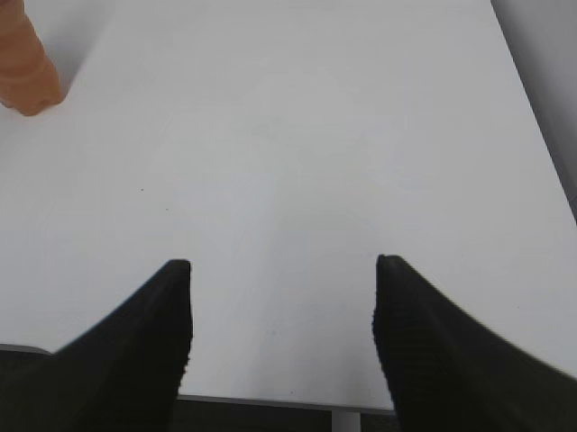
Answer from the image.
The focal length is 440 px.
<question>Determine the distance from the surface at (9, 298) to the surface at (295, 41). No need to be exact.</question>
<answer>It's about 0.41m.</answer>
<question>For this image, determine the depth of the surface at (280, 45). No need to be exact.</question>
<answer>Around 0.54m.</answer>
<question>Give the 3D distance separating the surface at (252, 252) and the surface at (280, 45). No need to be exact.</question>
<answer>Roughly 0.29m in a straight line.</answer>
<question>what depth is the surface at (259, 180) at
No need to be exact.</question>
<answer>About 0.41m from the camera.</answer>
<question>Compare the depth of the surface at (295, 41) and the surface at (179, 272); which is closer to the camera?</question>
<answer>Closer: the surface at (179, 272)</answer>
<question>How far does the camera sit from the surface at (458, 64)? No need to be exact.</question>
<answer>Around 0.54m.</answer>
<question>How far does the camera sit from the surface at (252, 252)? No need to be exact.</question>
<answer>It's roughly 0.37m from the lens.</answer>
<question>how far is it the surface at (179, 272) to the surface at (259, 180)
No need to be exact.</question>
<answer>0.31m or so.</answer>
